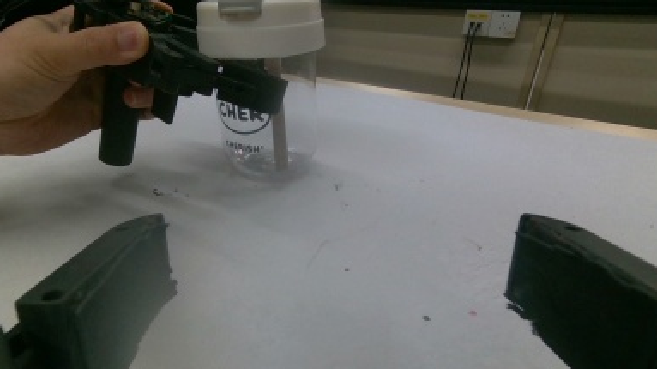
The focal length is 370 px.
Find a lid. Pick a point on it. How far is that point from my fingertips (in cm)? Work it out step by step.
Where the fingertips would meet: pixel (334, 225), depth ≈ 11.2 cm
Lid: pixel (247, 28), depth ≈ 21.5 cm
Forward = object depth - fingertip depth = 21.5 - 11.2 = 10.3 cm
Right of the fingertips ≈ -4.2 cm
Down from the fingertips ≈ -10.8 cm
Total distance = √(forward² + right² + down²) = √(10.3² + (-4.2)² + (-10.8)²) = 15.5 cm
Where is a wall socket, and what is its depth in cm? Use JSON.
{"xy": [498, 23], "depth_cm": 125.1}
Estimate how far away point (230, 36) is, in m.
0.216
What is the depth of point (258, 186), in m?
0.276
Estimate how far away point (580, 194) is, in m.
0.255
